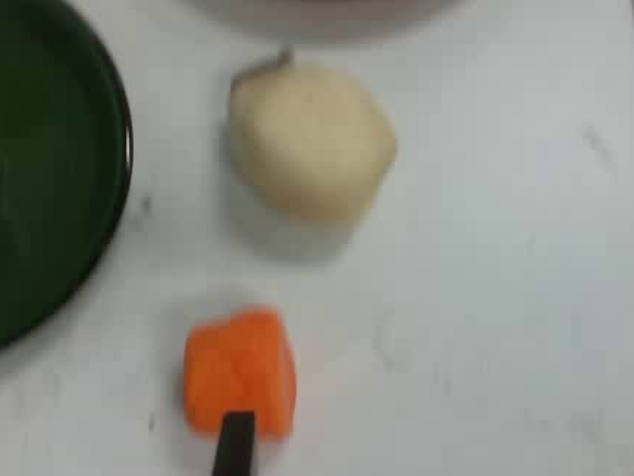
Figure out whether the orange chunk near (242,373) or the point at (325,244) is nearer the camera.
the orange chunk near (242,373)

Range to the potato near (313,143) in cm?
42.6 centimeters

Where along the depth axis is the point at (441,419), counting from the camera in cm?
45.5 centimeters

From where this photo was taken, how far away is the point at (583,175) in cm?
48.7 centimeters

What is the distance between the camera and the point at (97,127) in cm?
46.5 centimeters

